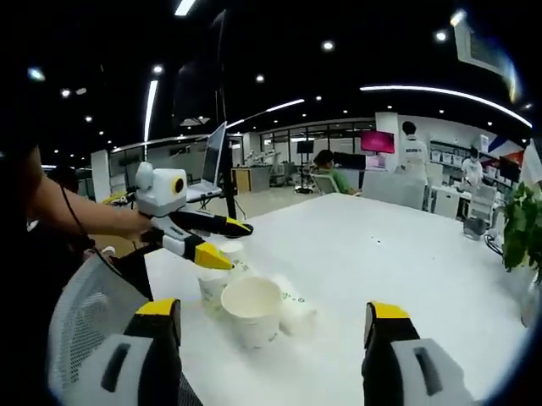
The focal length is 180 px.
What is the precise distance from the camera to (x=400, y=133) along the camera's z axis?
11.748 feet

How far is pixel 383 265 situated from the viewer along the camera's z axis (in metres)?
0.39

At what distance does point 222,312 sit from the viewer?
0.28 metres

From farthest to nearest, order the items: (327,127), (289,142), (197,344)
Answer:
(289,142) → (327,127) → (197,344)

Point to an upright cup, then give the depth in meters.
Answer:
(251, 310), 0.182 meters

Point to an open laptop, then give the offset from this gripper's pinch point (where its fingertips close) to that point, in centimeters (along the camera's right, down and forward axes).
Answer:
[212, 161], offset (-24.7, -28.3, 52.9)

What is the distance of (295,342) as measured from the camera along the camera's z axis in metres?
0.22

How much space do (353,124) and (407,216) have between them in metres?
5.10

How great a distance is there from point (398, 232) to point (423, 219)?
1.020 ft

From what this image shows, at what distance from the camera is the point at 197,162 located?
532.1cm

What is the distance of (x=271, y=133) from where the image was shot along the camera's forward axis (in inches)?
216.38

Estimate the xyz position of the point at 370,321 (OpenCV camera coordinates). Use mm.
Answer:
(57, 60, 78)

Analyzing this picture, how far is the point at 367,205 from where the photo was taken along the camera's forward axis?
36.79 inches

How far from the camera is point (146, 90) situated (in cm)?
218.2

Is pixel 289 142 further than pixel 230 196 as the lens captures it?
Yes

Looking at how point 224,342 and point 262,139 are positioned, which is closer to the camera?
point 224,342

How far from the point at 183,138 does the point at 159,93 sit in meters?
2.42

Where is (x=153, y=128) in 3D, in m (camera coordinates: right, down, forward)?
(-3.648, -2.802, 4.109)

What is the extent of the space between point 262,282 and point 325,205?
78.8 cm
